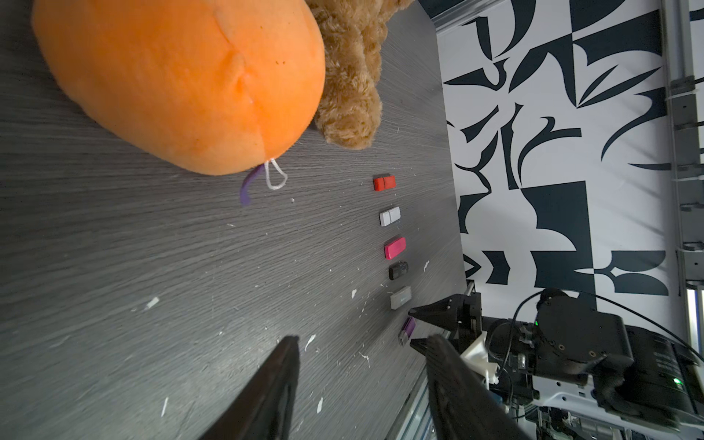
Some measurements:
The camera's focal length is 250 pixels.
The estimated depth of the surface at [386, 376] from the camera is 334mm.
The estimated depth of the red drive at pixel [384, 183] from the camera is 362mm.
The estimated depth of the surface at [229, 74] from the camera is 100mm.
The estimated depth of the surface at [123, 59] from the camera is 92mm.
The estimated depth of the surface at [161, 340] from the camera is 142mm.
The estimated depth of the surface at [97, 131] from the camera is 128mm.
